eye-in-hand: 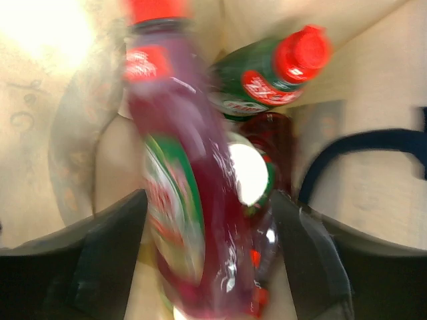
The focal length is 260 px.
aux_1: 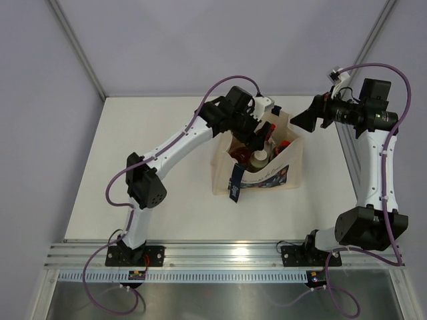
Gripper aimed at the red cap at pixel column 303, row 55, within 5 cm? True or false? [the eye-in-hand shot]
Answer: False.
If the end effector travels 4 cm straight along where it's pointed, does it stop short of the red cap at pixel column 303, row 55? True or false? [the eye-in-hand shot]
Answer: True.
